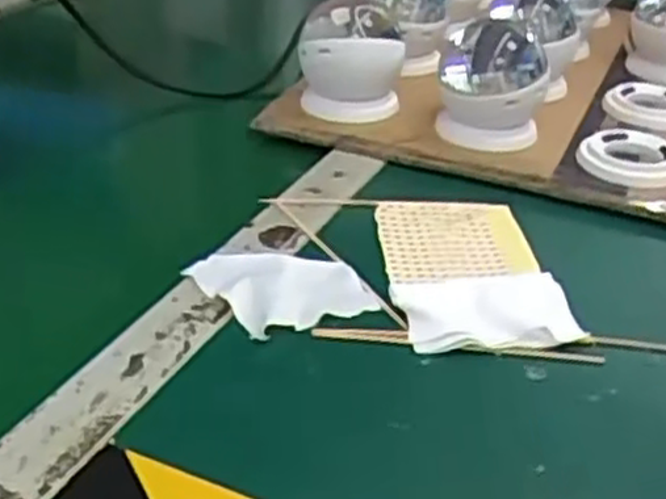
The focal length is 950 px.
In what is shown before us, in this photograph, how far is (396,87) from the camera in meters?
0.747

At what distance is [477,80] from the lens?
2.032ft

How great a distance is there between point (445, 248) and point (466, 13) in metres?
0.382

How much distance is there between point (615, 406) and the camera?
2.293 feet

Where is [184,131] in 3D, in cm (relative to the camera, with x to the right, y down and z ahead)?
(-17.7, -14.1, 113.3)

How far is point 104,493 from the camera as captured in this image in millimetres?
390

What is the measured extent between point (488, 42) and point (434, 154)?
0.088m

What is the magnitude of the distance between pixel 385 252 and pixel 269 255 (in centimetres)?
6.9

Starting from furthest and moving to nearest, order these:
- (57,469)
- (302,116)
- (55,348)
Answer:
(55,348), (302,116), (57,469)

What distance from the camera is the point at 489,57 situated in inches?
26.36

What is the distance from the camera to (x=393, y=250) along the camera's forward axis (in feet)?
1.840

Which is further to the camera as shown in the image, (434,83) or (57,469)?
(434,83)

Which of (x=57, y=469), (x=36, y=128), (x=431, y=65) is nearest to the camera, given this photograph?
(x=57, y=469)

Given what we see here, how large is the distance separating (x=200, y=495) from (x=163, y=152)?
0.836 metres

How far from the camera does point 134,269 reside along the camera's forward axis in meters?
1.395

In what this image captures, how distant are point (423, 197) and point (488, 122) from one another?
8.2 cm

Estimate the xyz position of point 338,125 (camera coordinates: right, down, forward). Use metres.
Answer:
(0.004, -0.092, 0.698)

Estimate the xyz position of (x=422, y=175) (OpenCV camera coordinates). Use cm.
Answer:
(6.2, -5.2, 65.5)

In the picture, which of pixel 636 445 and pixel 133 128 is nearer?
pixel 636 445

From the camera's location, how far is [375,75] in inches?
28.18

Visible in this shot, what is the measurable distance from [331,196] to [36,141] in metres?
0.727

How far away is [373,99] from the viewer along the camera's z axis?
0.718m
